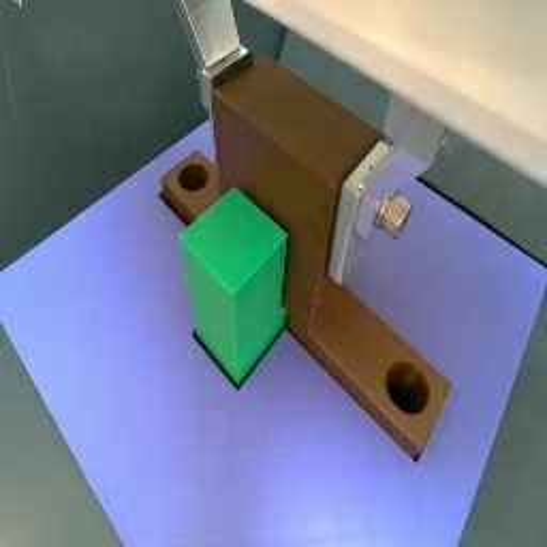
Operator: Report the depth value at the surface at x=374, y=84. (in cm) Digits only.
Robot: 32.3
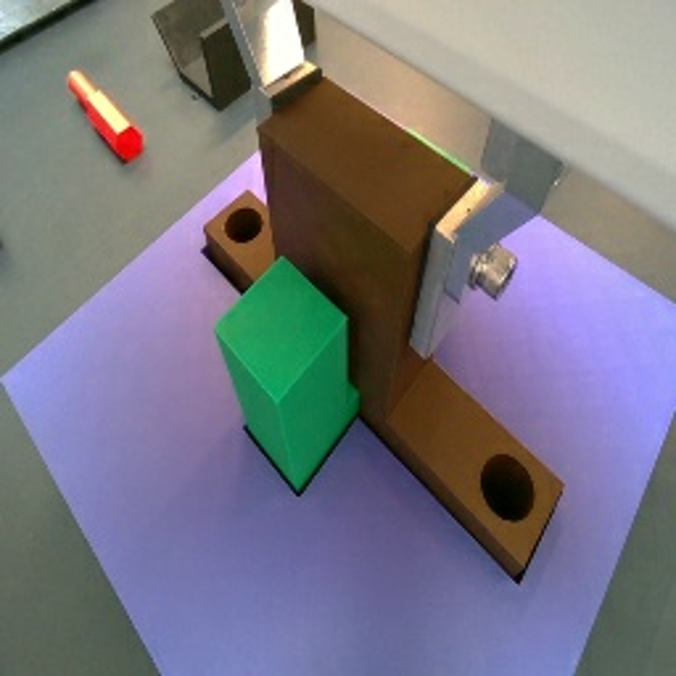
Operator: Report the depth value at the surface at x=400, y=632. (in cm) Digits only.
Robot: 14.0
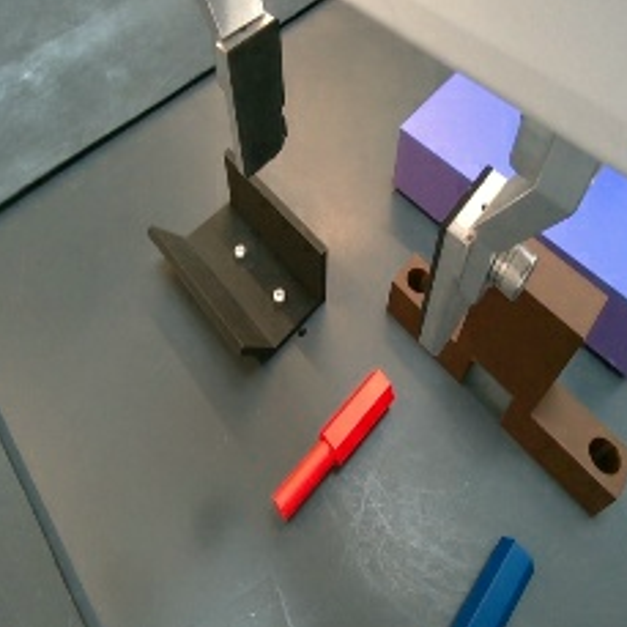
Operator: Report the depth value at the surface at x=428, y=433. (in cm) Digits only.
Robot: 30.6
